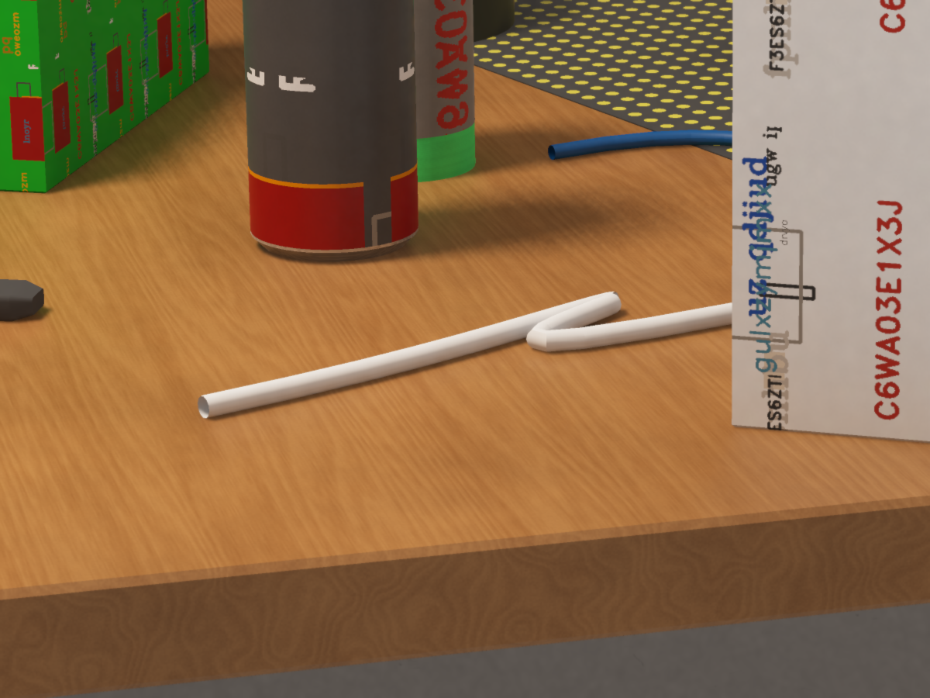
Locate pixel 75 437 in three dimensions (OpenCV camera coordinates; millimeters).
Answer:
(-106, 24, 1089)

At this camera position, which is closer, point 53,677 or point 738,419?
point 53,677

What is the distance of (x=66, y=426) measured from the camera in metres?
1.098

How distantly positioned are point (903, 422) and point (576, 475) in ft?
0.298

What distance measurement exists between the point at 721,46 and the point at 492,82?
0.100 meters

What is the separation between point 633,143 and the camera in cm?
137.2

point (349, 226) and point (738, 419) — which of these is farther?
point (349, 226)

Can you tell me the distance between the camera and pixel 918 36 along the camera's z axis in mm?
1039

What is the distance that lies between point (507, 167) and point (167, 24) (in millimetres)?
160

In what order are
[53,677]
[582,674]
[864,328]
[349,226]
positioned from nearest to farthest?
1. [53,677]
2. [864,328]
3. [349,226]
4. [582,674]

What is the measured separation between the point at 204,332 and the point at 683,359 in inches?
5.63

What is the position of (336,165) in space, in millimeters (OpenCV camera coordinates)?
(-39, -56, 1236)

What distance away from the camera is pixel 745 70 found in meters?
1.057

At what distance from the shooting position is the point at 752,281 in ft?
3.521

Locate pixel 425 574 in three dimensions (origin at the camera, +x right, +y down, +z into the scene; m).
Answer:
(-0.010, 0.056, 1.002)

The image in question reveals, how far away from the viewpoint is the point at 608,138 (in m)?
1.370

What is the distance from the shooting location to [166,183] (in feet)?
4.406

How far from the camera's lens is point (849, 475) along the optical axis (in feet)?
3.439

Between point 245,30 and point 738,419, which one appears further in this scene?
point 245,30

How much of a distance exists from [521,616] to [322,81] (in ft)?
0.881

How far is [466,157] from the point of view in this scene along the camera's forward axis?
4.424 ft

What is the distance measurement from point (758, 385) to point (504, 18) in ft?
1.612

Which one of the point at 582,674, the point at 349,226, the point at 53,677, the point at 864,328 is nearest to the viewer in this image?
the point at 53,677
